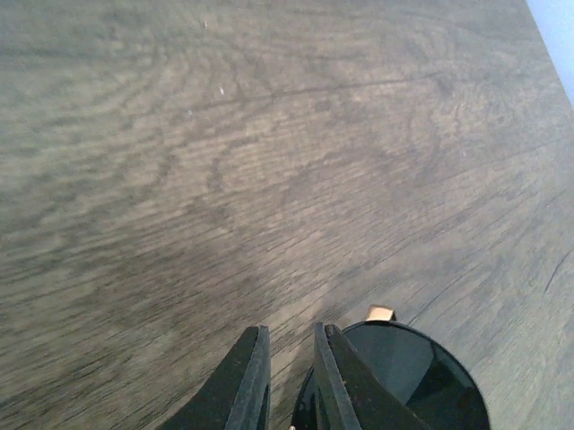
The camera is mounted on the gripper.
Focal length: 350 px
What's the distance to the surface at 102,162 from the camera position?
A: 7.1 centimeters
B: 10.0 centimeters
B
What's the distance to the surface at 482,62 from the camera position?
A: 27.2 centimeters
B: 5.8 centimeters
C: 12.5 centimeters
D: 2.7 centimeters
A
What's the distance to the surface at 136,88 from the camera position?
A: 11.1 centimeters
B: 94.4 centimeters
C: 22.6 centimeters
D: 46.2 centimeters
A
What's the distance to the surface at 537,26 from the camera position?
A: 86.4 centimeters
B: 57.2 centimeters
C: 130.4 centimeters
D: 37.9 centimeters
D
What's the distance to the surface at 547,401 from the camera position?
A: 64.9 centimeters
B: 29.8 centimeters
C: 44.0 centimeters
D: 20.2 centimeters
D
What's the distance to the surface at 531,347 from the camera position?
A: 32.8 centimeters
B: 20.8 centimeters
C: 81.8 centimeters
D: 51.8 centimeters
B
